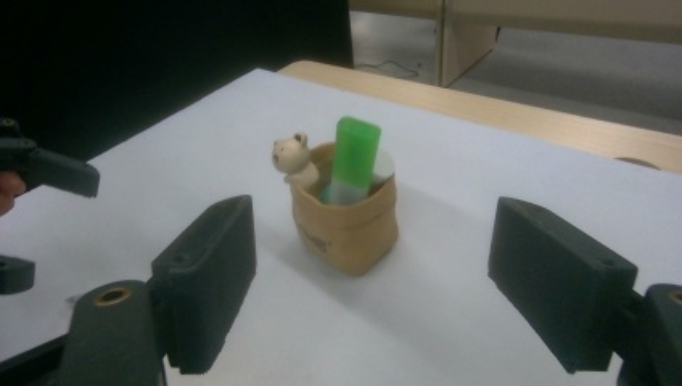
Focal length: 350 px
Could a parallel gripper set to 1 centimetre close around the green rectangular marker @ (354, 156)?
Options: No | Yes
Answer:
No
What is the distance between the camera and the green rectangular marker @ (354, 156)?
Options: 5 centimetres | 10 centimetres | 20 centimetres
Answer:
20 centimetres
